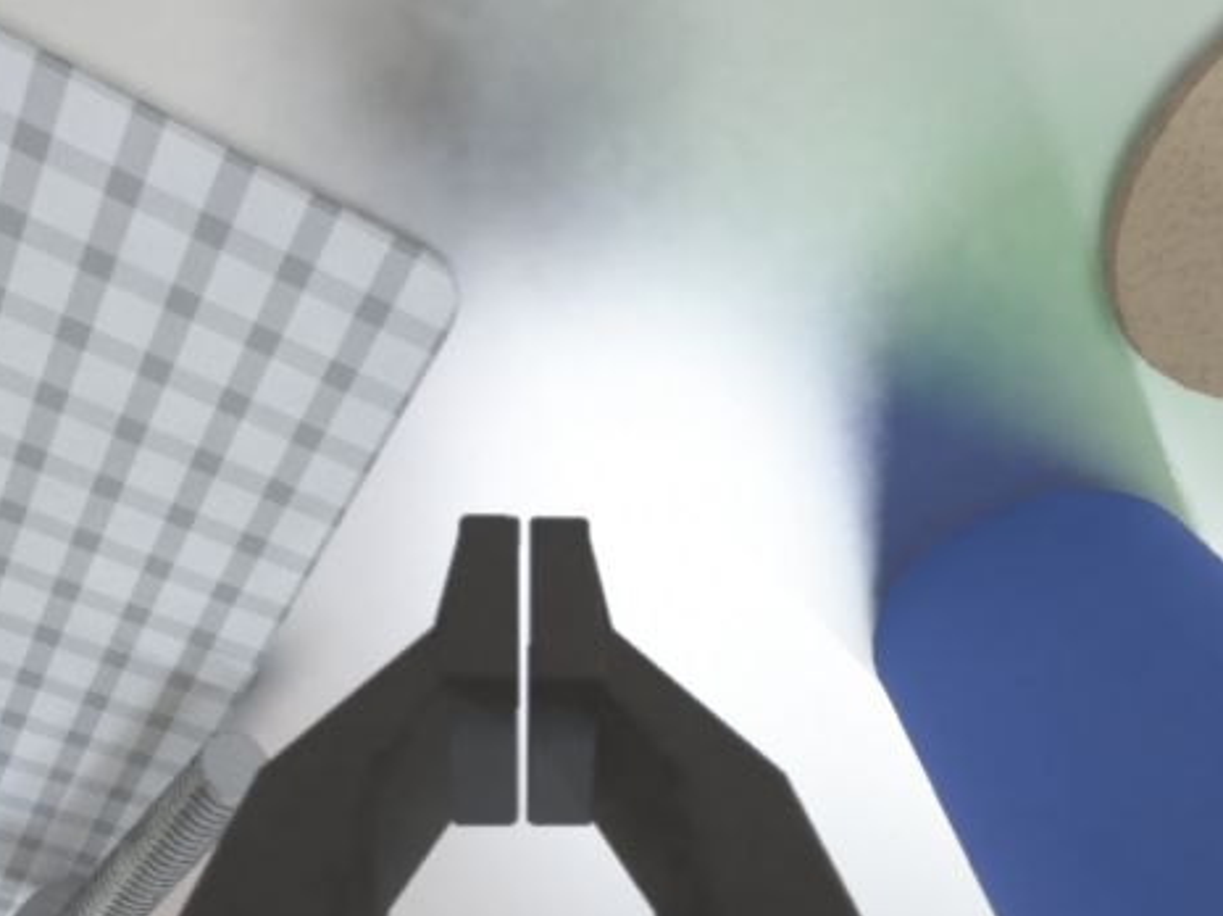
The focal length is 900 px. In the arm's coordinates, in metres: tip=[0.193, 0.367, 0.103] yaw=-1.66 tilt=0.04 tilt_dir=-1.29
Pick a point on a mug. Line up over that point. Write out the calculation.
Mug: at (1092, 727)
Going straight down, the gripper lands at: (514, 358)
Error right in the picture ≈ 0.108 m
Error up in the picture ≈ -0.049 m
Picture right, in the arm's axes = (cos(yaw), sin(yaw)) = (cos(-1.66), sin(-1.66)) = (-0.089, -0.996)
Picture up, in the arm's axes = (-sin(yaw), cos(yaw)) = (0.996, -0.089)
Move = error right * picture right + error up * picture up = 0.108 * (-0.089, -0.996) + (-0.049) * (0.996, -0.089) = (-0.058, -0.103) m
New position = tip + move = (0.193, 0.367) + (-0.058, -0.103) = (0.135, 0.264) m
Length of the move = sqrt((-0.058)^2 + (-0.103)^2) = 0.118 m
Already lined up (within 0.02 m)? 0.118 >= 0.02, so no
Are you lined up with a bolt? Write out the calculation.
Bolt: at (135, 864)
Going straight down, the gripper lands at: (514, 358)
Error right in the picture ≈ -0.098 m
Error up in the picture ≈ -0.129 m
Picture right, in the arm's axes = (cos(yaw), sin(yaw)) = (cos(-1.66), sin(-1.66)) = (-0.089, -0.996)
Picture up, in the arm's axes = (-sin(yaw), cos(yaw)) = (0.996, -0.089)
Move = error right * picture right + error up * picture up = -0.098 * (-0.089, -0.996) + (-0.129) * (0.996, -0.089) = (-0.120, 0.109) m
New position = tip + move = (0.193, 0.367) + (-0.120, 0.109) = (0.073, 0.476) m
Length of the move = sqrt((-0.120)^2 + 0.109^2) = 0.162 m
Lined up (within 0.02 m)? 0.162 >= 0.02, so no
